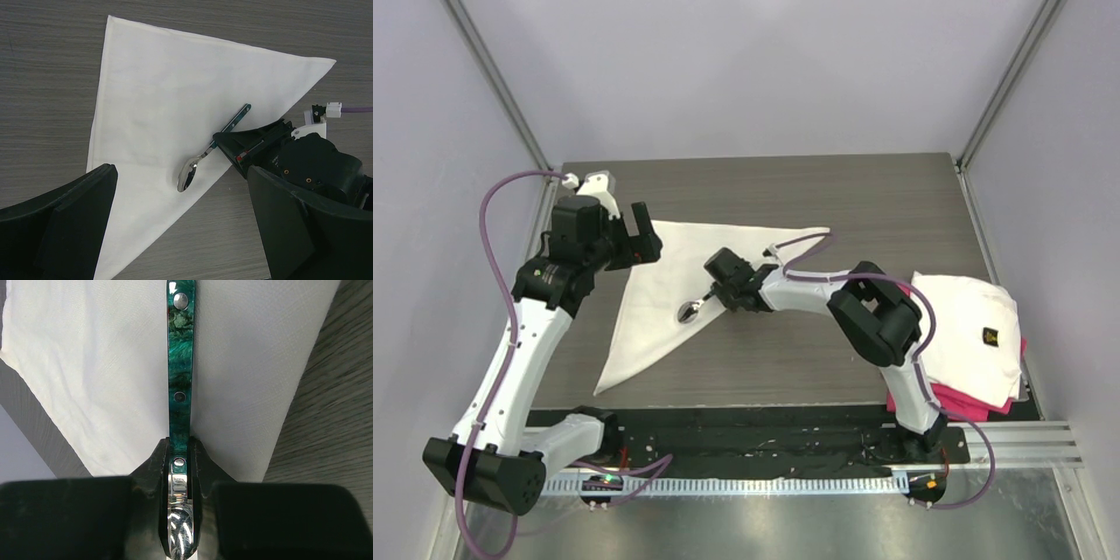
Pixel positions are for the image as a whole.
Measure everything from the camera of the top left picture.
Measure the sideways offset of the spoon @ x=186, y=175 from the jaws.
Right by 0.4 cm.
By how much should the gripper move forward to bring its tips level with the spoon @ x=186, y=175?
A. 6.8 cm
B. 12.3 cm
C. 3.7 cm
B.
